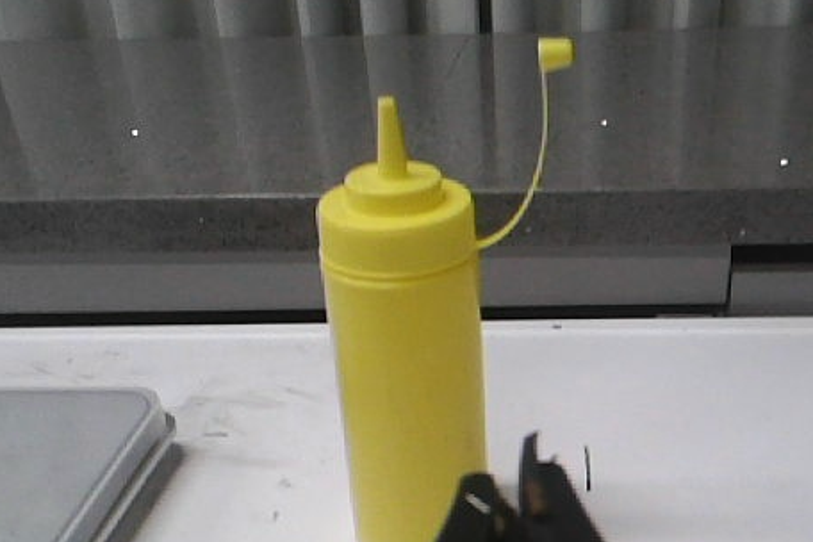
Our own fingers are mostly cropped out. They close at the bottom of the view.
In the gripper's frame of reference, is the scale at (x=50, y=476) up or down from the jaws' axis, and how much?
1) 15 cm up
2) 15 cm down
2

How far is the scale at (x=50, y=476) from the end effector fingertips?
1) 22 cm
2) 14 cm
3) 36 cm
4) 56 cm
3

